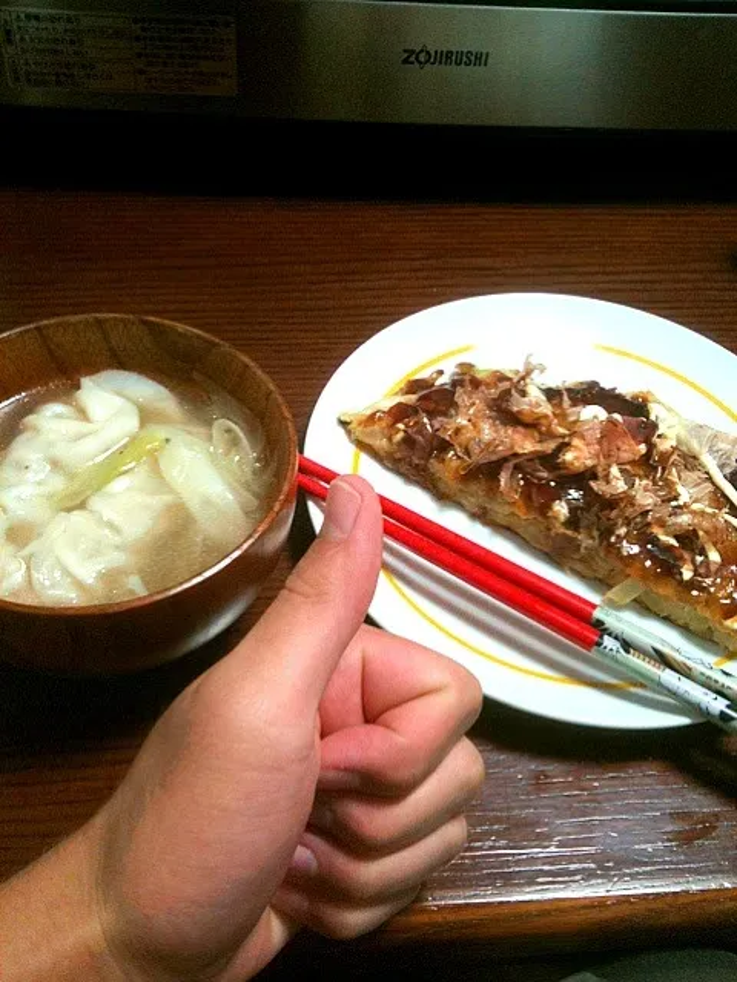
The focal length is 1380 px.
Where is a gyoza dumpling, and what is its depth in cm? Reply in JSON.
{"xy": [79, 562], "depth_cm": 52.4}
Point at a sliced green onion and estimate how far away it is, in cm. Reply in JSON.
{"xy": [109, 468], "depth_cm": 56.1}
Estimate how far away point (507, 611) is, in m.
0.615
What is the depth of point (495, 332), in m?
0.757
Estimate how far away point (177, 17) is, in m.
0.785
